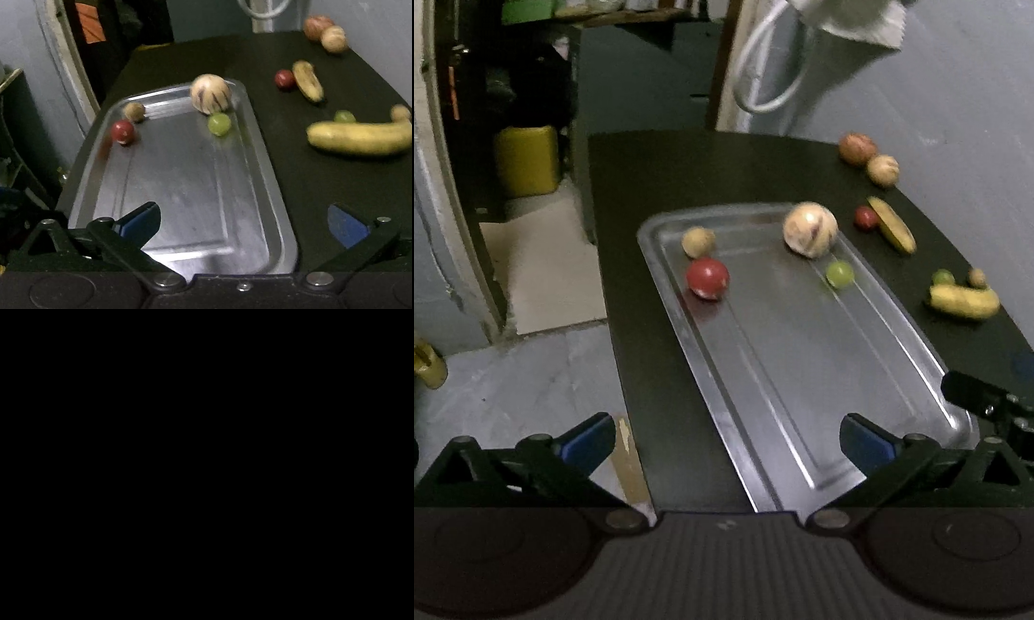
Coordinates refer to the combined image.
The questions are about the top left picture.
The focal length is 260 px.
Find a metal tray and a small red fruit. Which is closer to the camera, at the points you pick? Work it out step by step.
Metal tray: pixel (188, 198), depth ≈ 24.5 cm
Small red fruit: pixel (284, 79), depth ≈ 35.9 cm
Compare the depths: 24.5 < 35.9
Closer to the camera: metal tray
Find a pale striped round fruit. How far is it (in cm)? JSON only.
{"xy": [210, 94], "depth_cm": 31.3}
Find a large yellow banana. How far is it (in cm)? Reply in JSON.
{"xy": [361, 138], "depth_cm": 24.3}
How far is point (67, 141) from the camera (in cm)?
98.2
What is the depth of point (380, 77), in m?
0.39
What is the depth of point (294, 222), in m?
0.22
